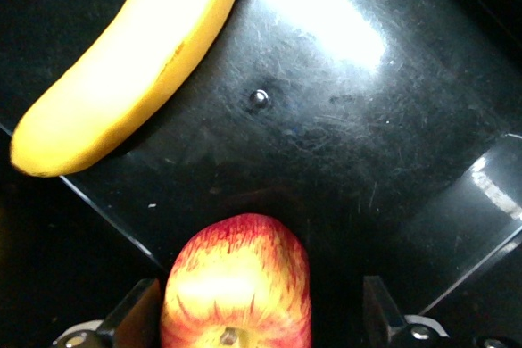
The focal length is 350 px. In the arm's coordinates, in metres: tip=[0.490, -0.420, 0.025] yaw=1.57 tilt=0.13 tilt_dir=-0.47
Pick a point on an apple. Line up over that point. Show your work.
Apple: at (236, 309)
Going straight down, the gripper lands at: (263, 285)
Error right in the image ≈ -0.006 m
Error up in the image ≈ 0.011 m (measured parallel to the ground, though from here the point appears below the landing spot)
Image right, in the arm's axes = (cos(yaw), sin(yaw)) = (cos(1.57), sin(1.57)) = (0.001, 1.000)
Image up, in the arm's axes = (-sin(yaw), cos(yaw)) = (-1.000, 0.001)
Move = error right · image right + error up · image up = -0.006 · (0.001, 1.000) + 0.011 · (-1.000, 0.001) = (-0.011, -0.006) m
New position = tip + move = (0.490, -0.420) + (-0.011, -0.006) = (0.479, -0.426) m
Distance to move = √((-0.011)² + (-0.006)²) = 0.013 m
Lined up already (within 0.02 m)? 0.013 < 0.02, so yes
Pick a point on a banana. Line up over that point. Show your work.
Banana: at (170, 19)
Going straight down, the gripper lands at: (263, 285)
Error right in the image ≈ -0.032 m
Error up in the image ≈ 0.120 m
Image right, in the arm's axes = (cos(yaw), sin(yaw)) = (cos(1.57), sin(1.57)) = (0.001, 1.000)
Image up, in the arm's axes = (-sin(yaw), cos(yaw)) = (-1.000, 0.001)
Move = error right · image right + error up · image up = -0.032 · (0.001, 1.000) + 0.120 · (-1.000, 0.001) = (-0.120, -0.032) m
New position = tip + move = (0.490, -0.420) + (-0.120, -0.032) = (0.370, -0.452) m
Distance to move = √((-0.120)² + (-0.032)²) = 0.124 m
Lined up already (within 0.02 m)? 0.124 ≥ 0.02, so no
